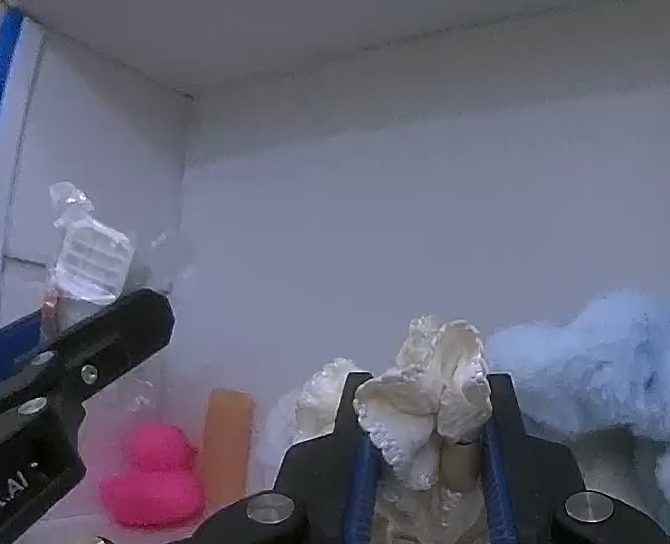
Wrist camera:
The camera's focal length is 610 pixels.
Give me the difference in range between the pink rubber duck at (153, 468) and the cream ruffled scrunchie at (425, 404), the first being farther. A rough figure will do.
147 mm.

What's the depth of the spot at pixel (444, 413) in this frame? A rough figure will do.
107 mm.

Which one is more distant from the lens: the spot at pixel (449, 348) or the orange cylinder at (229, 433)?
The orange cylinder at (229, 433).

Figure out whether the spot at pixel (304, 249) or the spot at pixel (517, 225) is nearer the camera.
The spot at pixel (517, 225).

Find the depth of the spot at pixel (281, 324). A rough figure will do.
258 mm.

